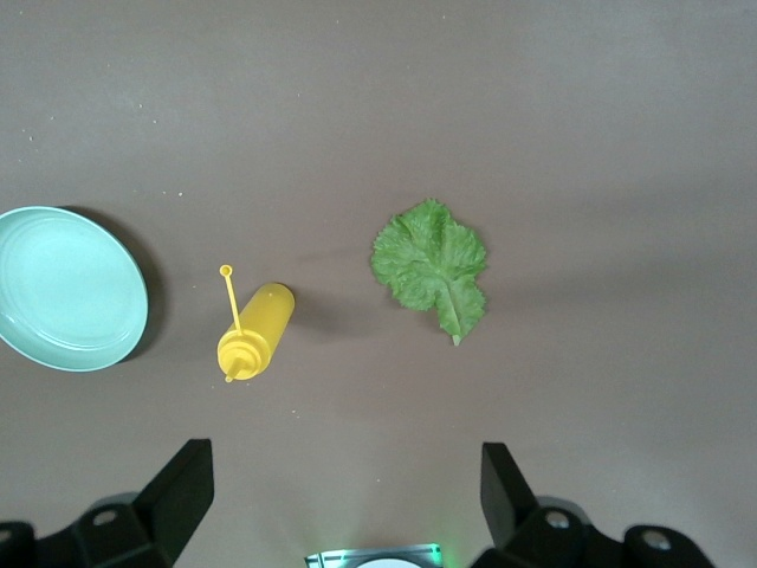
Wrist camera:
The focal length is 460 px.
Question: Would cropping away the right half of the photo leave the yellow squeeze bottle near (248, 343) in it?
Answer: Yes.

Question: Would pulling the yellow squeeze bottle near (248, 343) to the right bring it closer to the centre of the photo?
Answer: Yes.

